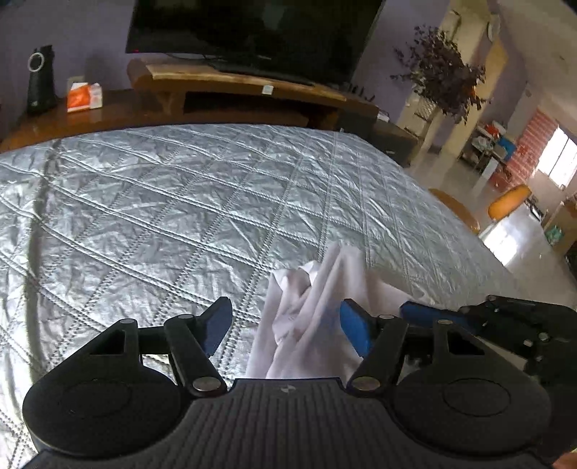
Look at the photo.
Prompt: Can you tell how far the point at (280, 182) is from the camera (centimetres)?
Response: 30.0 centimetres

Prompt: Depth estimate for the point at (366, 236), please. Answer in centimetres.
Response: 27.2 centimetres

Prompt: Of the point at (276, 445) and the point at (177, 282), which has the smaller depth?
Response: the point at (276, 445)

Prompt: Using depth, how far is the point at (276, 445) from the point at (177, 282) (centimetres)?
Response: 14.5 centimetres

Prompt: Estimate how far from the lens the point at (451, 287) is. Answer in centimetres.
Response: 25.2 centimetres

